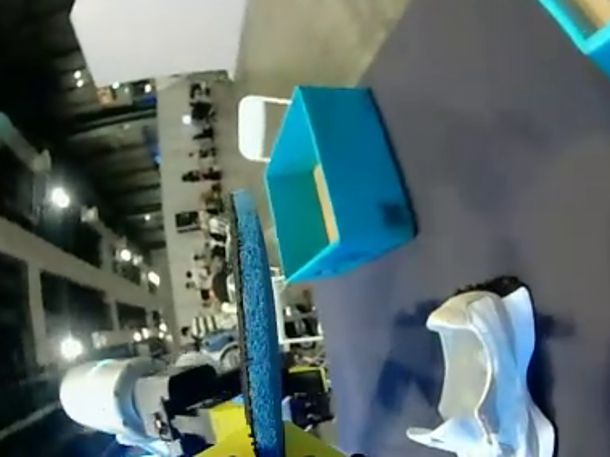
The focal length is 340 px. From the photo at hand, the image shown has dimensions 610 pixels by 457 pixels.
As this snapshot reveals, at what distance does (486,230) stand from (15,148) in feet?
24.024

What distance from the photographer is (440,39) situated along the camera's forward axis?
408 mm

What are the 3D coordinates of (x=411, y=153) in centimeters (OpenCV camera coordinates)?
(17.2, -12.7, 52.8)

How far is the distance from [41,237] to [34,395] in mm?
3109

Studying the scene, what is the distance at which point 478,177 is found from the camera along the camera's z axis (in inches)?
15.58

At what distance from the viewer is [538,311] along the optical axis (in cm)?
31.2

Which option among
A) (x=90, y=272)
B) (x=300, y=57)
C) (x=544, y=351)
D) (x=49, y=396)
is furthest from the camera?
(x=90, y=272)

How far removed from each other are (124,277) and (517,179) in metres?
7.825

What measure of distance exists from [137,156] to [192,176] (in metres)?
1.457

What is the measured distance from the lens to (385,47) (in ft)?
1.764

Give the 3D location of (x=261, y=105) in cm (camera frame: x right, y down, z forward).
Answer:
(-23.8, -73.7, 190.7)

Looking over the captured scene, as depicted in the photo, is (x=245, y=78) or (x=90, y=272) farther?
(x=90, y=272)

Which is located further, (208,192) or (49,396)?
(208,192)

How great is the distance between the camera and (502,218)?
36.3 centimetres

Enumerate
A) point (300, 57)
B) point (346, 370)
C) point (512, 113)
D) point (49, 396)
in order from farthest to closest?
point (49, 396) → point (300, 57) → point (346, 370) → point (512, 113)

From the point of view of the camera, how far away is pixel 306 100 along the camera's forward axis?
563mm

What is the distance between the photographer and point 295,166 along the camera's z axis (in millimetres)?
875

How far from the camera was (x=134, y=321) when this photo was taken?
6.673m

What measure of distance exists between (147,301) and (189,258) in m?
1.521

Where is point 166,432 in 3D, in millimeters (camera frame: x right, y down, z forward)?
(-135, 196, 268)

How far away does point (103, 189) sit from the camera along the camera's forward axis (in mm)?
6955

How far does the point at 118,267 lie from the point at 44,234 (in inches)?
76.82

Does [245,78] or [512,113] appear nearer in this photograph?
[512,113]
